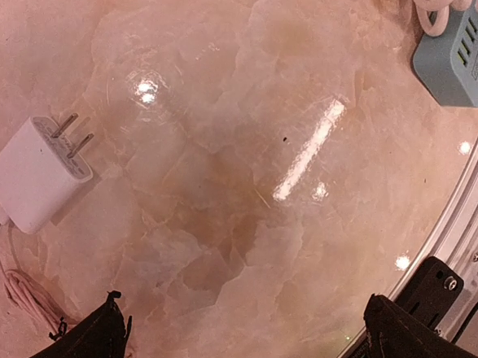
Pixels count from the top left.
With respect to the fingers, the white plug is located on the left.
